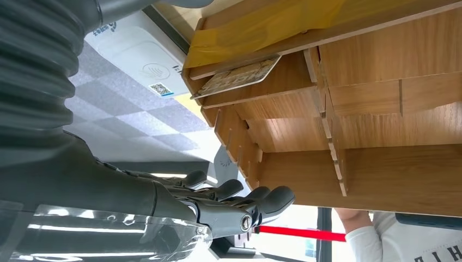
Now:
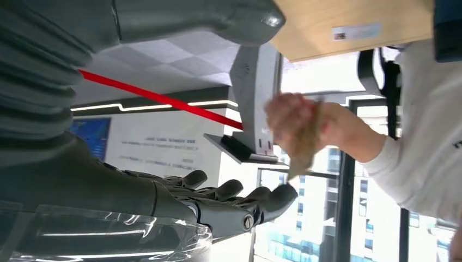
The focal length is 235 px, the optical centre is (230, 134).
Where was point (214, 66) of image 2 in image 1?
[197, 144]
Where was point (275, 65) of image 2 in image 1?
hidden
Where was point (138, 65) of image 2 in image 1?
[122, 134]
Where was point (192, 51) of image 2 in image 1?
[178, 129]
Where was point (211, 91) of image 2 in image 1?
[190, 164]
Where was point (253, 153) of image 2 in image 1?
[231, 246]
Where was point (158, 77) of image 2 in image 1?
[139, 146]
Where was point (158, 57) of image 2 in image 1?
[144, 130]
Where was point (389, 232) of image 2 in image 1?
out of view
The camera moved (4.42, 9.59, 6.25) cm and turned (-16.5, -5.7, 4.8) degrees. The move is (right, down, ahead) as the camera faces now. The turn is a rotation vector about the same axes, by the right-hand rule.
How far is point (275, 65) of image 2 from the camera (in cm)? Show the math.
Same point in image 1: hidden, so can't triangulate
Depth: about 141.0 cm
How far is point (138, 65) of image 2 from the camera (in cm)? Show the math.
Same point in image 1: (122, 134)
Lens distortion: small
Without the rotation = (122, 134) rotated by (16.5, 5.7, -4.8) degrees = (143, 74)
Disparity in y = 74 - 65 = 9 px, too small to triangulate
Depth: about 271.4 cm
